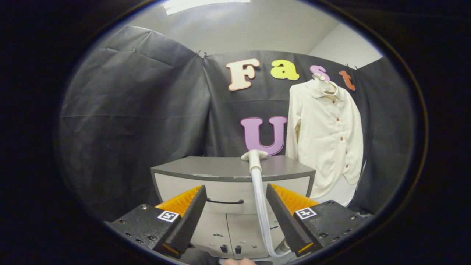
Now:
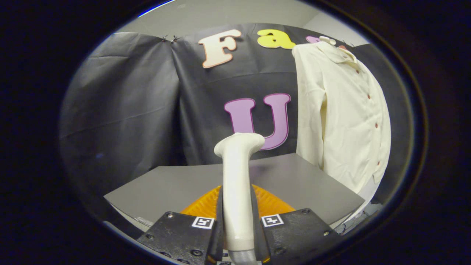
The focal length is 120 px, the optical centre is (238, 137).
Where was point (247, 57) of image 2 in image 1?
[261, 86]
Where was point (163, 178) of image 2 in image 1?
[198, 160]
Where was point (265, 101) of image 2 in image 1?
[270, 120]
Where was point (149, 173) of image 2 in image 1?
[183, 160]
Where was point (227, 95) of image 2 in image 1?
[244, 114]
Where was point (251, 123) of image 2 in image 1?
[258, 136]
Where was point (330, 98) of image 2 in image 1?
[303, 121]
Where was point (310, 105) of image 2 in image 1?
[291, 125]
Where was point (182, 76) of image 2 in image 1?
[211, 92]
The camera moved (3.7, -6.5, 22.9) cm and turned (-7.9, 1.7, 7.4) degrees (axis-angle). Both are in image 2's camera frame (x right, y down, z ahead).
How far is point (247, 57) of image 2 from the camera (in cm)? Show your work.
Same point in image 1: (261, 86)
Lens distortion: too large to triangulate
Depth by eye ≈ 49.6 cm
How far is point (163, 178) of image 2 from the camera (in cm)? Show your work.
Same point in image 1: (198, 160)
Lens distortion: too large to triangulate
Depth by eye ≈ 27.7 cm
